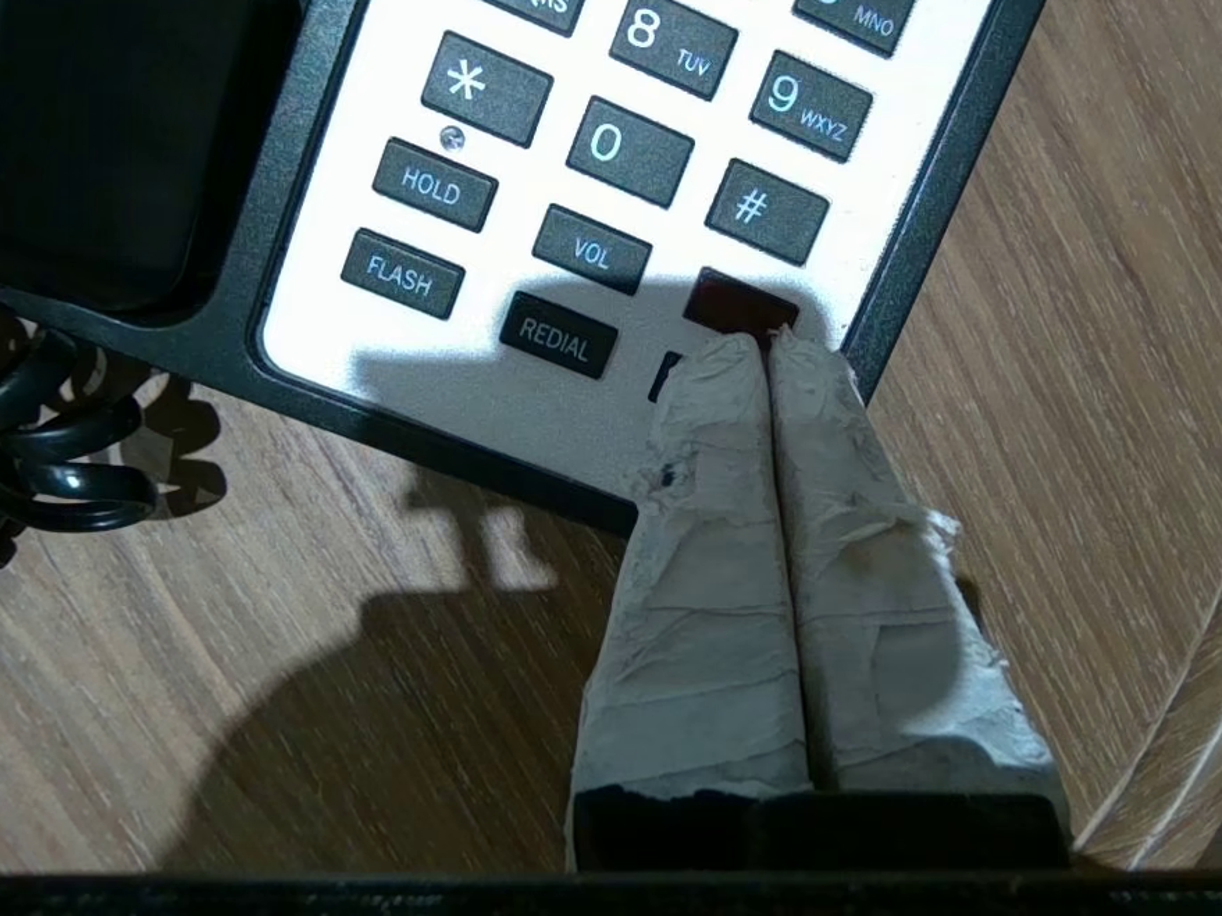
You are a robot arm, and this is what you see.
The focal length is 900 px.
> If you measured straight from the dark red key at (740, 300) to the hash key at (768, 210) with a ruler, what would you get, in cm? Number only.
1.3
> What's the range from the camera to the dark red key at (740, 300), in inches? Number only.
4.9
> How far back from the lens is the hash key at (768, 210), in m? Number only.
0.121
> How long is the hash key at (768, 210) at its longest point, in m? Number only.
0.015
